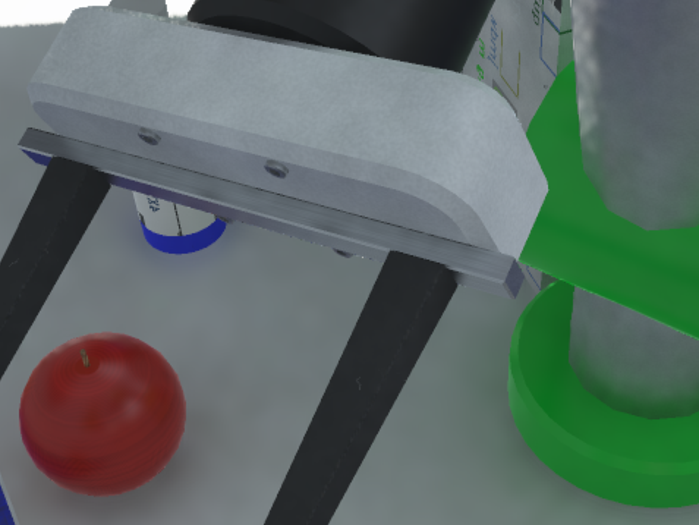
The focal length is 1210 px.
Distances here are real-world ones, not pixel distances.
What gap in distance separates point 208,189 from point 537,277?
42.3 centimetres

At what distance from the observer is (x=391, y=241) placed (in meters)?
0.242

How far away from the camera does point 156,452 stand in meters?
0.567

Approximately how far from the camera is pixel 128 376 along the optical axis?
0.562 m

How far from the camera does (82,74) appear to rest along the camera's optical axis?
0.876ft

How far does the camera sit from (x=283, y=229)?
25.9cm

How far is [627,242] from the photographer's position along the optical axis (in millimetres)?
485

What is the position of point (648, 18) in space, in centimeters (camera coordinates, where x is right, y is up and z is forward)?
(9.4, 7.7, 37.9)

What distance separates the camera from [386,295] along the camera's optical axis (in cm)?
23.6

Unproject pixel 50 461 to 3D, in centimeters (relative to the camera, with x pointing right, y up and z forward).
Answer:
(-13.8, -9.2, 55.9)

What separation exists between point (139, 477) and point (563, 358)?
0.700ft

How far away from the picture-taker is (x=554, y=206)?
0.499 m

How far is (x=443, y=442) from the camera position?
60.9 cm

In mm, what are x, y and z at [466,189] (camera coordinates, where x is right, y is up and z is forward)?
(22, 14, 225)
